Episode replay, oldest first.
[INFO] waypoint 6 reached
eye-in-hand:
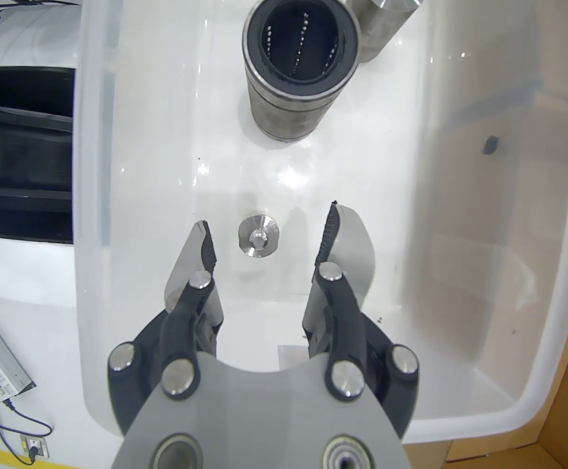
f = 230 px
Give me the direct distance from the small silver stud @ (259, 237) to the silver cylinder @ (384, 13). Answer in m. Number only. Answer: 0.151
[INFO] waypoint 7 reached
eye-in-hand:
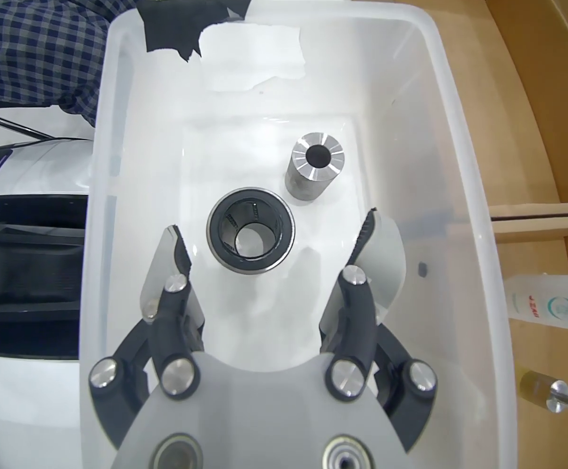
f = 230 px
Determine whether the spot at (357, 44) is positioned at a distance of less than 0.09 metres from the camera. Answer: no
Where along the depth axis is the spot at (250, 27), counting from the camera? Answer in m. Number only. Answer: 0.125
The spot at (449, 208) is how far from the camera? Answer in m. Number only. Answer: 0.124
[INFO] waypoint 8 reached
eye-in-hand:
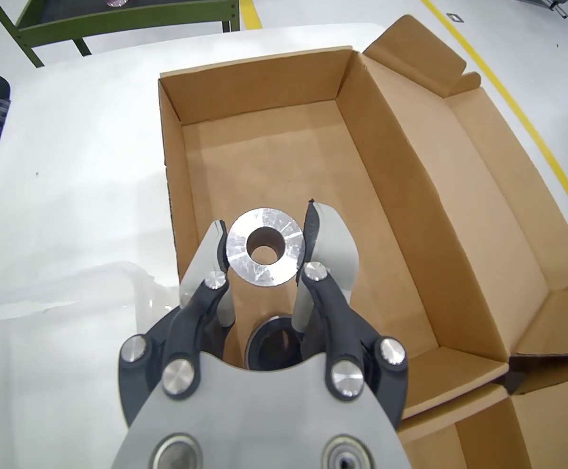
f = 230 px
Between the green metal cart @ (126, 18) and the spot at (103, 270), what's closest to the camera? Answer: spot at (103, 270)
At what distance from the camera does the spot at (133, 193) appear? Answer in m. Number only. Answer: 0.236
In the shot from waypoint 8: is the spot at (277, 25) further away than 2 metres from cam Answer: no
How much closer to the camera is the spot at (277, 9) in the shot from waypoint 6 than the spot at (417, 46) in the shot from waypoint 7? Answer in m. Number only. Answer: 0.044
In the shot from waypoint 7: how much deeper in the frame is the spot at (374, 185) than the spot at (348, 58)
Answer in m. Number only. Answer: 0.049
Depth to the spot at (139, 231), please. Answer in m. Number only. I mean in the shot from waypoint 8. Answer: 0.225
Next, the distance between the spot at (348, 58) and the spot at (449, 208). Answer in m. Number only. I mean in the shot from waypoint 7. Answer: 0.125
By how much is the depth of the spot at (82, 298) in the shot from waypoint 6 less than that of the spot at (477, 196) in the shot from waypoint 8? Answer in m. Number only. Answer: 0.150
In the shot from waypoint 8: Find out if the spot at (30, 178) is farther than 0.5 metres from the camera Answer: no
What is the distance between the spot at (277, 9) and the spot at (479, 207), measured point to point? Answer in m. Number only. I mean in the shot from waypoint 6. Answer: 0.144
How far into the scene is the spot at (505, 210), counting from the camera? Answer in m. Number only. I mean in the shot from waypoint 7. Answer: 0.147
